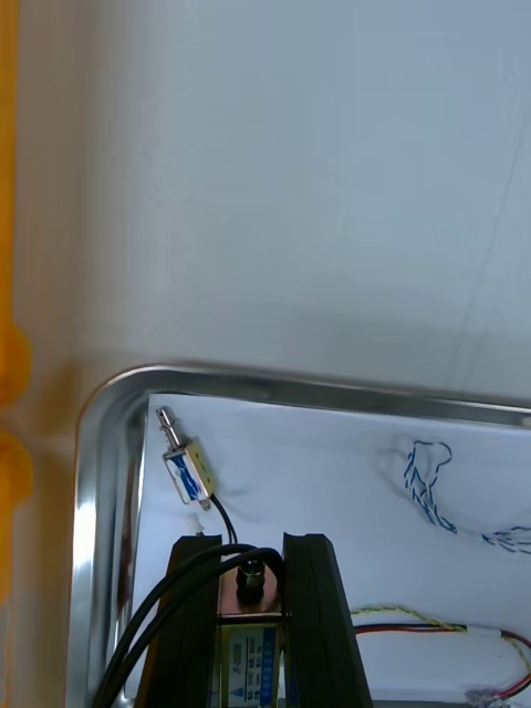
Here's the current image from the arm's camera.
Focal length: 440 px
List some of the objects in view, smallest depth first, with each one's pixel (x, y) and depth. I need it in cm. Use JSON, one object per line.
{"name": "metal tray", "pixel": [111, 428], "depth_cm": 20.3}
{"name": "white paper sheet", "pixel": [278, 469], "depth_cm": 24.0}
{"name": "blue white twisted wire", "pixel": [517, 539], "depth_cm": 26.8}
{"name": "red black wire", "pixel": [417, 630], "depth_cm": 28.1}

